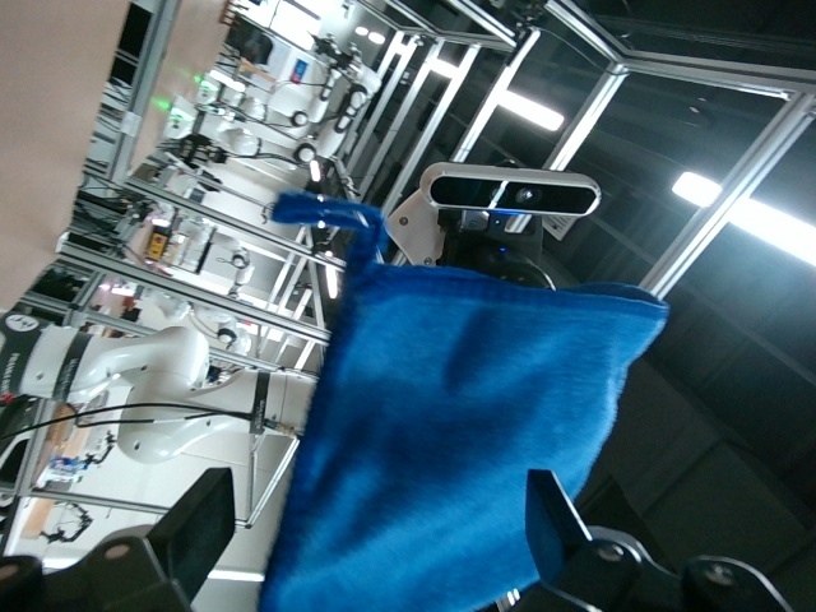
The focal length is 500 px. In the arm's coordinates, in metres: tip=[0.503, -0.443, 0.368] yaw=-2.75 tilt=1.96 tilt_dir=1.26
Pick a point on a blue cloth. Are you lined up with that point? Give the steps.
Blue cloth: pixel (466, 379)
Spot straight below the gripper: (380, 498)
Error right in the image ~ 0.041 m
Error up in the image ~ -0.028 m (as if seen from straight overhead; perspective puts the point's pixel above the landing spot)
Image right, in the arm's axes = (cos(yaw), sin(yaw)) = (cos(-2.75), sin(-2.75)) = (-0.924, -0.382)
Image up, in the arm's axes = (-sin(yaw), cos(yaw)) = (0.382, -0.924)
Move = error right * image right + error up * image up = 0.041 * (-0.924, -0.382) + (-0.028) * (0.382, -0.924) = (-0.049, 0.010) m
Target = tip + move = (0.503, -0.443) + (-0.049, 0.010) = (0.454, -0.433) m
Distance to move = sqrt((-0.049)**2 + 0.010**2) = 0.050 m
Lined up (within 0.02 m)? 0.050 >= 0.02, so no
